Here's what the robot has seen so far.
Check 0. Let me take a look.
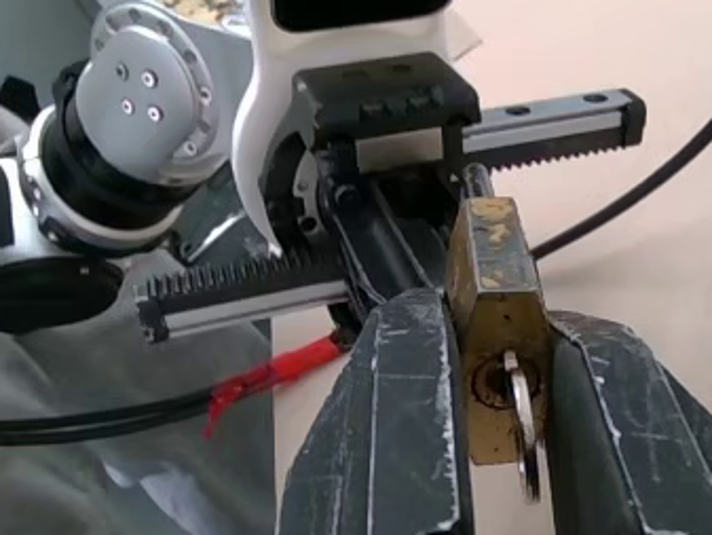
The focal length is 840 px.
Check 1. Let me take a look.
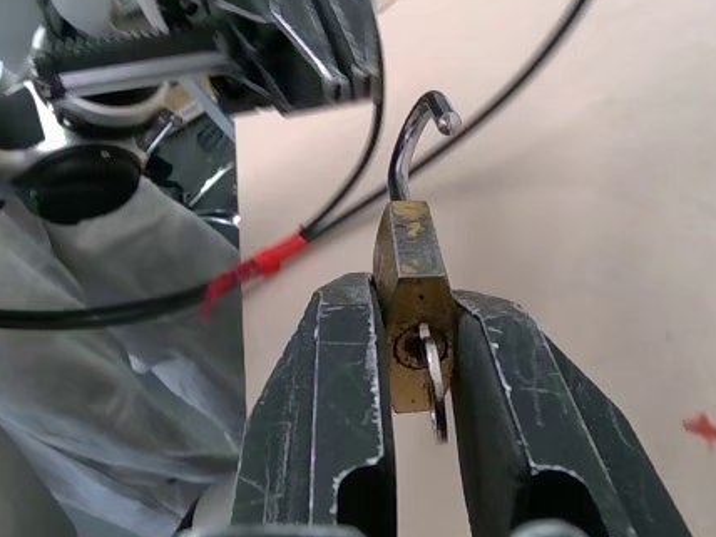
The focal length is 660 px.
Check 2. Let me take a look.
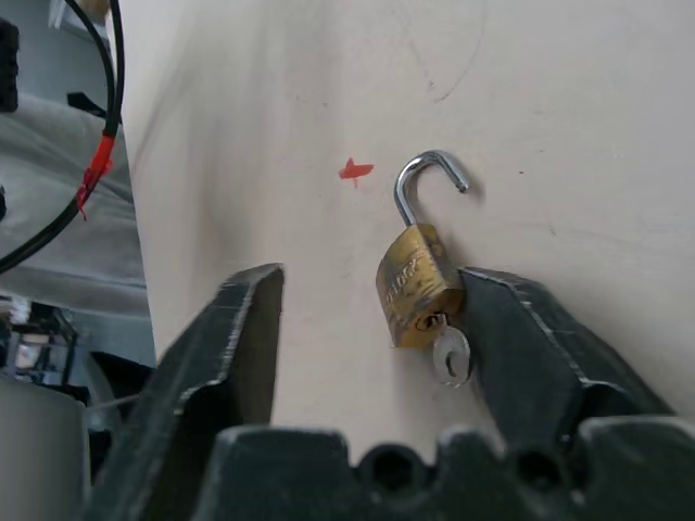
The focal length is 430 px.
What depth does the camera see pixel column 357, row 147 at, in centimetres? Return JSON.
{"result_cm": 14}
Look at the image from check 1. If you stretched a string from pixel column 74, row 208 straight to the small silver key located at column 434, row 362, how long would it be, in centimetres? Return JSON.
{"result_cm": 31}
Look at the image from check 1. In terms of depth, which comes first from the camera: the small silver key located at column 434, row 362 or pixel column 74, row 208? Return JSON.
{"result": "small silver key located at column 434, row 362"}
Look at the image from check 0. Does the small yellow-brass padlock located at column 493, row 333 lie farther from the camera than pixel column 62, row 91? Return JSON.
{"result": false}
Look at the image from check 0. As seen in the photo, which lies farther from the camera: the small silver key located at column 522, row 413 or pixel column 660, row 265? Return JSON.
{"result": "pixel column 660, row 265"}
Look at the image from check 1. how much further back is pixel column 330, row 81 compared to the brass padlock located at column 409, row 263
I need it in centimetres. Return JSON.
{"result_cm": 6}
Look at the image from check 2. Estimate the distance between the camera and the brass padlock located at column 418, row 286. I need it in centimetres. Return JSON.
{"result_cm": 10}
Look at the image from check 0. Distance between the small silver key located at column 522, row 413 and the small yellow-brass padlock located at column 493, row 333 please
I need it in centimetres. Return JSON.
{"result_cm": 1}
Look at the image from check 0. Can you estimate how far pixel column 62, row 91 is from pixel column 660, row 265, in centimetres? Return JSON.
{"result_cm": 23}
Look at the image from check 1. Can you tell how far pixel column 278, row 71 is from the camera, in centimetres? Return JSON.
{"result_cm": 16}
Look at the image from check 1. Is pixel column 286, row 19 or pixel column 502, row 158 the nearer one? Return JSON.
{"result": "pixel column 286, row 19"}
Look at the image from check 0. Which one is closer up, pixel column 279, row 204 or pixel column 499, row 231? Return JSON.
{"result": "pixel column 499, row 231"}
